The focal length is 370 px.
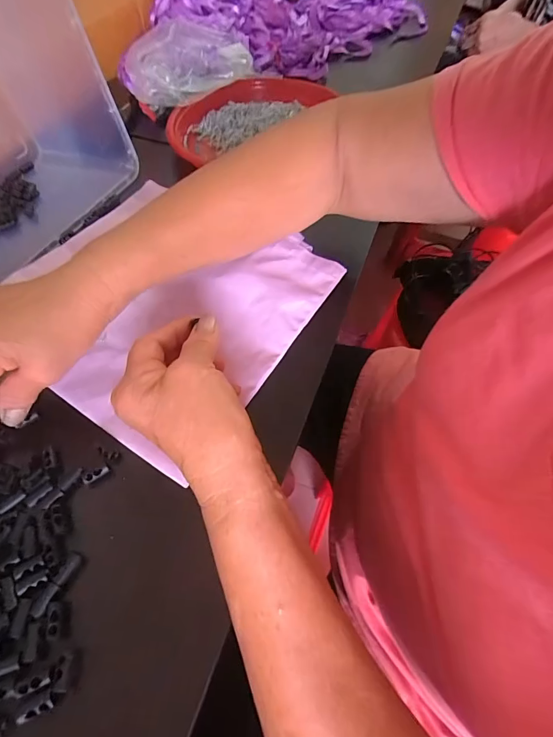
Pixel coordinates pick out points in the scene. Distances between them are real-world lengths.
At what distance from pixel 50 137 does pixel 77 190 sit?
4.24 inches

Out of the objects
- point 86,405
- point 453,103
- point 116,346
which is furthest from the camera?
point 116,346

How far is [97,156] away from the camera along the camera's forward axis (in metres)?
0.430

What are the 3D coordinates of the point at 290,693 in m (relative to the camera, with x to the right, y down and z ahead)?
(0.005, 0.148, 0.178)

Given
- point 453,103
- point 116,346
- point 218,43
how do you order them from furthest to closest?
point 218,43 → point 116,346 → point 453,103

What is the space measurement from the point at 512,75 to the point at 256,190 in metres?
0.161

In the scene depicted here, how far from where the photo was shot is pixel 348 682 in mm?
188

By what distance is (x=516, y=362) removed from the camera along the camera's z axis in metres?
0.222

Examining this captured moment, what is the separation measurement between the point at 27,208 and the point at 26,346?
0.287 metres

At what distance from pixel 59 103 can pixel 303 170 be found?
13.90 inches

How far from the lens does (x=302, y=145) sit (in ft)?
0.925

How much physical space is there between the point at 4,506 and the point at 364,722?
0.786ft

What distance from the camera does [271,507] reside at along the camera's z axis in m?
0.207

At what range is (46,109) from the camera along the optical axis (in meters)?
0.427

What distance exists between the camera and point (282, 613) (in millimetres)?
187

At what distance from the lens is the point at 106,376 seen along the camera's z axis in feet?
0.980

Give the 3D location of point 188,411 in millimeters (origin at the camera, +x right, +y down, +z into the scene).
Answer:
(-49, 23, 202)

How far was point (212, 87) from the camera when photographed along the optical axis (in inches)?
19.11

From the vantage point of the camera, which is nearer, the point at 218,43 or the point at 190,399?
the point at 190,399

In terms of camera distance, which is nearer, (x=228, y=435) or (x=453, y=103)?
(x=228, y=435)

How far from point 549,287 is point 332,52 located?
65.3 cm

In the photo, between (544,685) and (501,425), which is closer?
(544,685)

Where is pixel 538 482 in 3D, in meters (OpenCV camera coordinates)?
(0.130, 0.056, 0.201)
